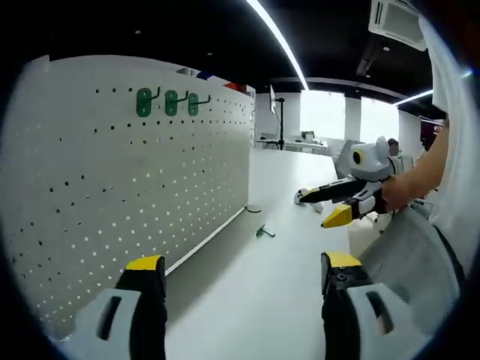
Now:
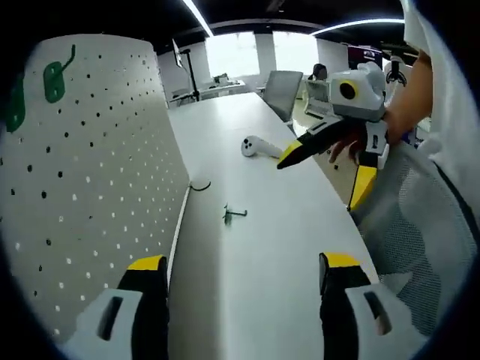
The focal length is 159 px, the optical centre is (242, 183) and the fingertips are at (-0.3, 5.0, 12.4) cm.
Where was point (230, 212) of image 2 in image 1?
[264, 230]
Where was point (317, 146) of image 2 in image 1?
[331, 195]
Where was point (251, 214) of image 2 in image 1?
[277, 238]
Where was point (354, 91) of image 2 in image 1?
[359, 158]
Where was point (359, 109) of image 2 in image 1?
[362, 172]
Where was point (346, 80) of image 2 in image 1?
[356, 149]
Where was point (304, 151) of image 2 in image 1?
[319, 195]
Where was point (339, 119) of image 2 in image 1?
[353, 180]
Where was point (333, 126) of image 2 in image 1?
[347, 183]
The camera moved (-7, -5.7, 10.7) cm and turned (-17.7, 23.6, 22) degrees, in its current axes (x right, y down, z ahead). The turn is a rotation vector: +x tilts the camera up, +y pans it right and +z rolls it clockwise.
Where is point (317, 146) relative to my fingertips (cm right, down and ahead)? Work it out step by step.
In image 1: (331, 195)
Lens distortion: too large to triangulate
Depth by eye ≈ 19.9 cm
Right of the camera ≈ 10.5 cm
Down from the camera ≈ -5.1 cm
From the fingertips = (right, down, depth) - fingertips = (10.5, -5.1, 19.9) - (-0.3, 5.0, 12.4) = (10.8, -10.1, 7.5) cm
Between the fingers? no
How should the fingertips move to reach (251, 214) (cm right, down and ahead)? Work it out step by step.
In image 1: (277, 238)
Lens distortion: too large to triangulate
Depth by eye ≈ 31.2 cm
Right of the camera ≈ 1.8 cm
Down from the camera ≈ 6.3 cm
From the fingertips = (right, down, depth) - fingertips = (1.8, 6.3, 31.2) - (-0.3, 5.0, 12.4) = (2.1, 1.3, 18.8) cm
Between the fingers? no
